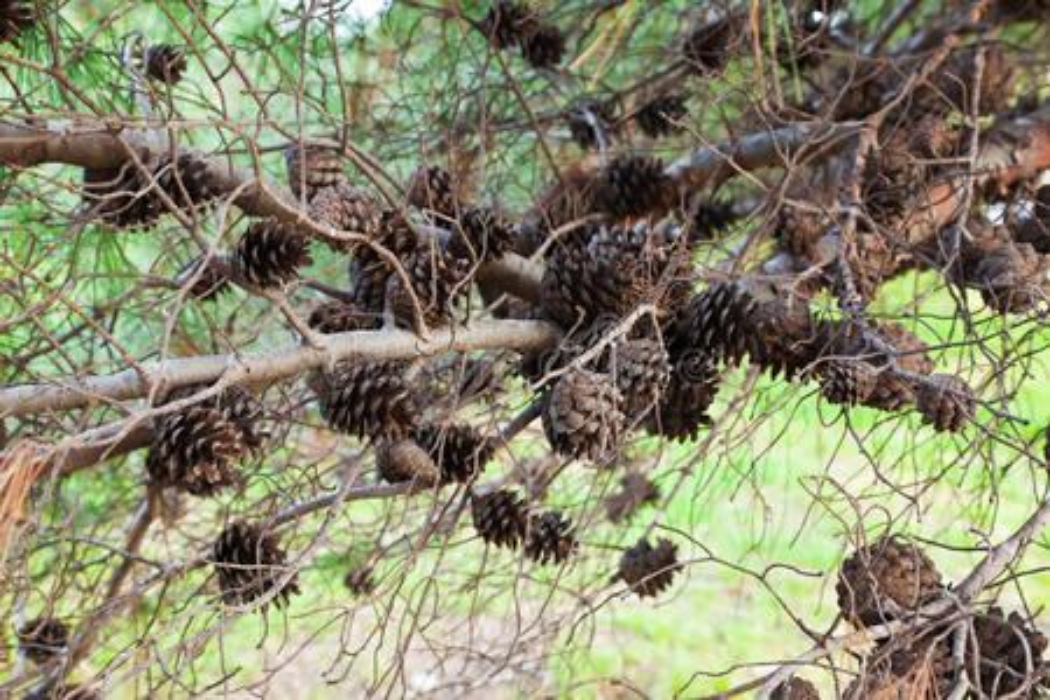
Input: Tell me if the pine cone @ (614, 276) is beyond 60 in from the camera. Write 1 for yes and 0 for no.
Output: 0
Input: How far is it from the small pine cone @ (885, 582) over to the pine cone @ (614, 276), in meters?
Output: Approx. 0.205 m.
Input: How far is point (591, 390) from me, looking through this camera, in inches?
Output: Approx. 27.5 in.
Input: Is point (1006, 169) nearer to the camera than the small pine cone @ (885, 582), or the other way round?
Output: The small pine cone @ (885, 582).
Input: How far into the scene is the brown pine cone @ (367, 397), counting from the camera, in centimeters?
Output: Approx. 71.2 cm.
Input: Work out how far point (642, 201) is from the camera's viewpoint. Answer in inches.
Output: Approx. 39.0 in.
